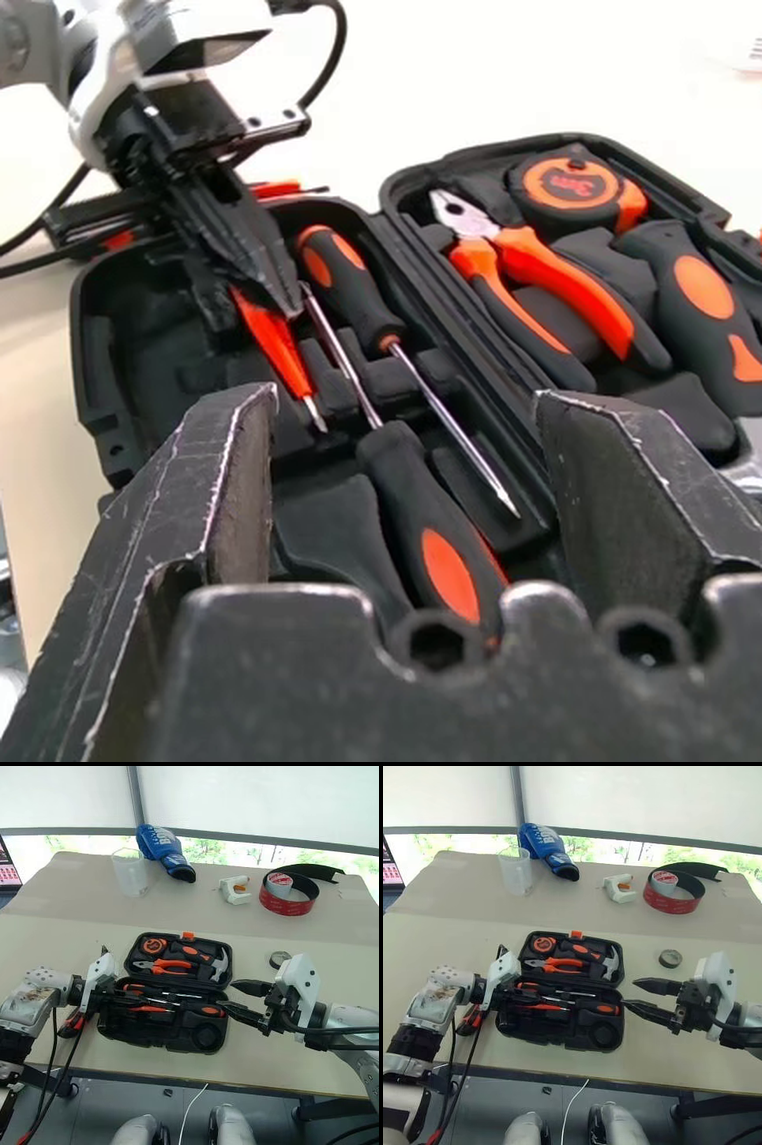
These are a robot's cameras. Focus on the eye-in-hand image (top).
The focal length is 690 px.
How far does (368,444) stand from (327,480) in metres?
0.020

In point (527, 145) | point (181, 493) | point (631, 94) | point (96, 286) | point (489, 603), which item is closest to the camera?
point (181, 493)

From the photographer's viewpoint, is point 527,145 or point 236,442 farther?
point 527,145

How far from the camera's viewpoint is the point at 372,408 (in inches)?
10.03

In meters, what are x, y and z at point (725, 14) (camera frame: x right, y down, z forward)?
(0.238, -0.252, 0.486)

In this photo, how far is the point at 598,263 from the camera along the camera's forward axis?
0.304 metres

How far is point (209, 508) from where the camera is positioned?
6.3cm

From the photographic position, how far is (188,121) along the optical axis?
0.880ft

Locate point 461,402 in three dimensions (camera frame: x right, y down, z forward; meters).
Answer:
(0.030, 0.008, 0.261)

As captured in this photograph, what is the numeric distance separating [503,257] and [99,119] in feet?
0.583

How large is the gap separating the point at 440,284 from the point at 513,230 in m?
0.051

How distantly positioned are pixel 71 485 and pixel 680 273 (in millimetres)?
258

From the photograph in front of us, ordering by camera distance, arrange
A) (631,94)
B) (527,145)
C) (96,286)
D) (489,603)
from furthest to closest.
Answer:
(631,94)
(527,145)
(96,286)
(489,603)

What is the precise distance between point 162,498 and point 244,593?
0.019 metres

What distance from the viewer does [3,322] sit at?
328 mm

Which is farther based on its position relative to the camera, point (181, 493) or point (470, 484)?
point (470, 484)

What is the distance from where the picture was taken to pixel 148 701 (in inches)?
2.02

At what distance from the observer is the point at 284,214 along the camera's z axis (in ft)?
1.103

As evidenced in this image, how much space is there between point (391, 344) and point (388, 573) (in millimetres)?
104

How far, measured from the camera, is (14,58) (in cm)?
28.4

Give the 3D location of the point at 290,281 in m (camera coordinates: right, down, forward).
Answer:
(-0.037, -0.041, 0.282)

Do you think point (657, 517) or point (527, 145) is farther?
point (527, 145)

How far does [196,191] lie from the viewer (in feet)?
0.916
